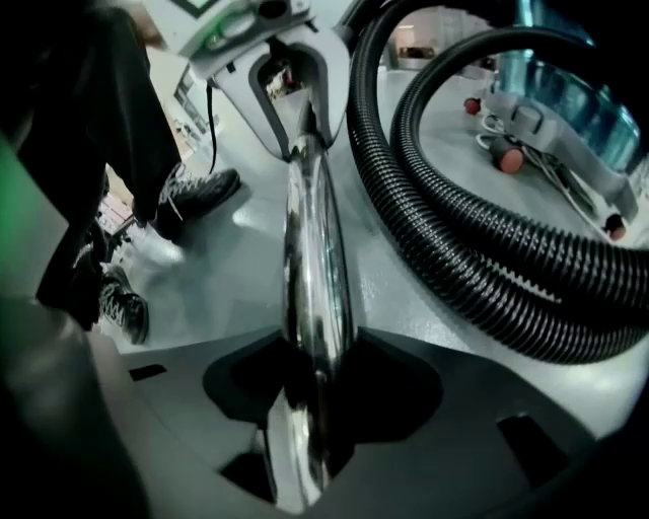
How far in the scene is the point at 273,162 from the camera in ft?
1.095

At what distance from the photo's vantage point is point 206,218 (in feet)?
0.972

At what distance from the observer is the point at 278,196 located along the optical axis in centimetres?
25.3

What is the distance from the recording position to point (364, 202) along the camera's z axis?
19.4 cm

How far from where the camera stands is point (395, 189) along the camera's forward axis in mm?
137

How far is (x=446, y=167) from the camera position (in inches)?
6.77

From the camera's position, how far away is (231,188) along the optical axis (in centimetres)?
29.3

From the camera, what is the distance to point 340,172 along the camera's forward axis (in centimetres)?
23.8

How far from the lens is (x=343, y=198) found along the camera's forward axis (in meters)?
0.207
